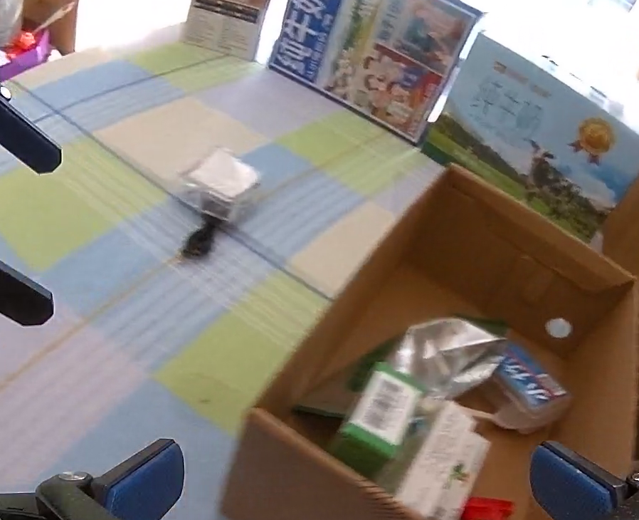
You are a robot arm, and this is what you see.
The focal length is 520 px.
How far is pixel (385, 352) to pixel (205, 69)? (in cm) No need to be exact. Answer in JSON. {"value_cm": 53}
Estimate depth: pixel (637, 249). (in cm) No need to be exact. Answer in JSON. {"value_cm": 73}
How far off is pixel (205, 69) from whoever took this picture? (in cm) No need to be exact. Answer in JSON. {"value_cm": 74}
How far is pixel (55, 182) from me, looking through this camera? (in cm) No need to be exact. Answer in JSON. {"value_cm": 50}
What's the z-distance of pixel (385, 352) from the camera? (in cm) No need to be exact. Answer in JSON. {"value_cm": 42}
